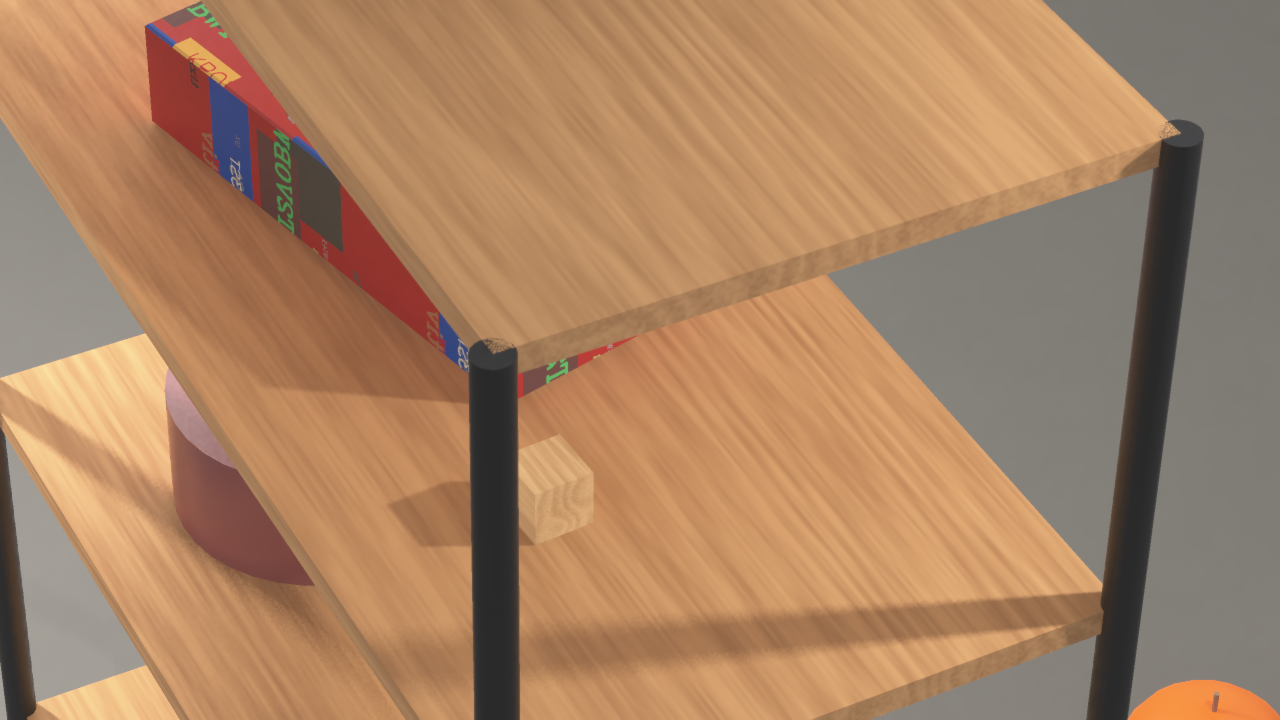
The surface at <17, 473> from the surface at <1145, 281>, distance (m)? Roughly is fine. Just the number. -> 1.0
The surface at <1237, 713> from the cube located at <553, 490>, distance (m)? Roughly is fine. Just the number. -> 0.7
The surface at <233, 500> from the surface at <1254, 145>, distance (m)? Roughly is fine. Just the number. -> 0.9
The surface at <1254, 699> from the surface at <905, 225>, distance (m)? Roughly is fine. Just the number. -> 0.8
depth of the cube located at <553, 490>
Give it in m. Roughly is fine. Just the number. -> 1.1
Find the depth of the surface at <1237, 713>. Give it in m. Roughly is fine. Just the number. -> 1.7
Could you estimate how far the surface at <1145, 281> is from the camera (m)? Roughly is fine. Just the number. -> 1.1
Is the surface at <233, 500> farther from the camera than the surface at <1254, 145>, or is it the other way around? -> surface at <1254, 145>
